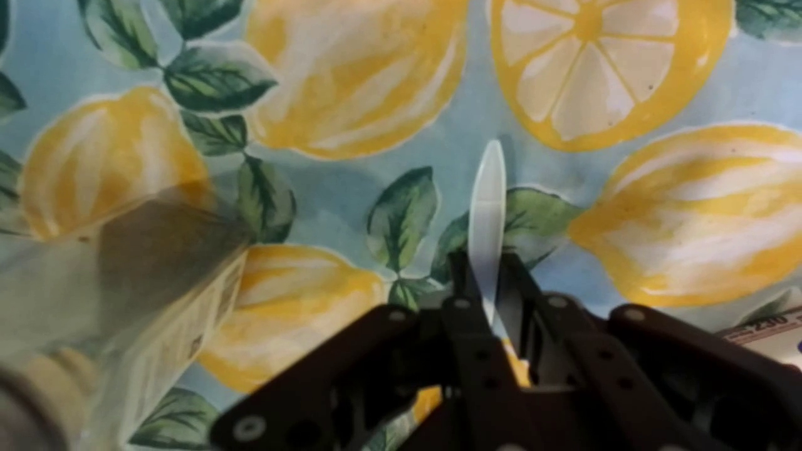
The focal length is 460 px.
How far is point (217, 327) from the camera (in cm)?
16.8
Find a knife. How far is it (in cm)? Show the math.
Position in the image: (489, 220)
Endpoints: (468, 229), (503, 233)
Apparent span = √((503 − 468)² + (233 − 229)²) = 35 px
True span ≈ 1.2 cm
Depth = focal length × true span ÷ apparent span = 460 × 1.2 ÷ 35 = 15.8 cm
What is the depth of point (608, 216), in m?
0.162
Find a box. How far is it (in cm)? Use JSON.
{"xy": [172, 339], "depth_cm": 12.6}
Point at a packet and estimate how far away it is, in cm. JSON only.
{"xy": [777, 335], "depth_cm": 16.3}
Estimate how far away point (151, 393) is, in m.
0.123
